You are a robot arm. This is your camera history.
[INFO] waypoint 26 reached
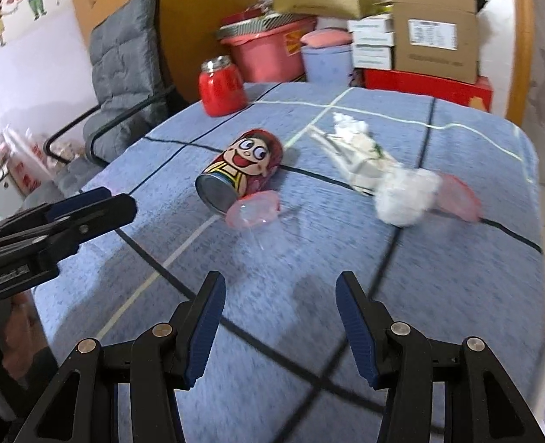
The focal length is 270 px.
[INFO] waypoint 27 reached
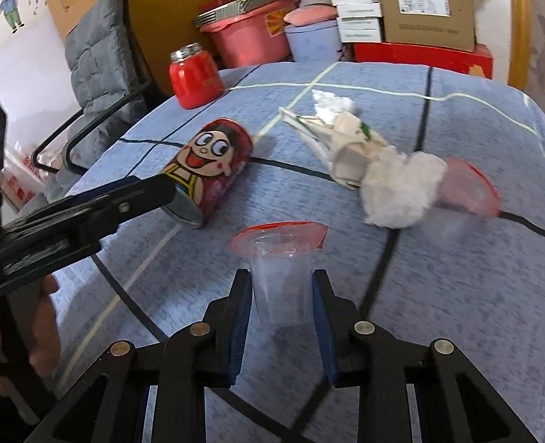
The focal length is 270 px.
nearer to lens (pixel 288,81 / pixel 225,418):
Pixel 225,418
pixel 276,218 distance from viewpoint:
19 centimeters
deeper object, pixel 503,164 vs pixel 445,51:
Pixel 445,51
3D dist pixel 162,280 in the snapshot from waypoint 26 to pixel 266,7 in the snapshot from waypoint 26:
95 centimeters
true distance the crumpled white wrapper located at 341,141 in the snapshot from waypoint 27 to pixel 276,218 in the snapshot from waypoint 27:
7 centimeters
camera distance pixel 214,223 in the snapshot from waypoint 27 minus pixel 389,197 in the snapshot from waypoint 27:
6 centimeters
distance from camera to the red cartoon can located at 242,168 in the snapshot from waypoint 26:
22 centimeters
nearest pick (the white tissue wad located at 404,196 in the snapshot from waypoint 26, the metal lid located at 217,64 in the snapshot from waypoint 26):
The white tissue wad
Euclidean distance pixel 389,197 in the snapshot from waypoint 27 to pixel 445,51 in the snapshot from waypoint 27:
63 centimeters
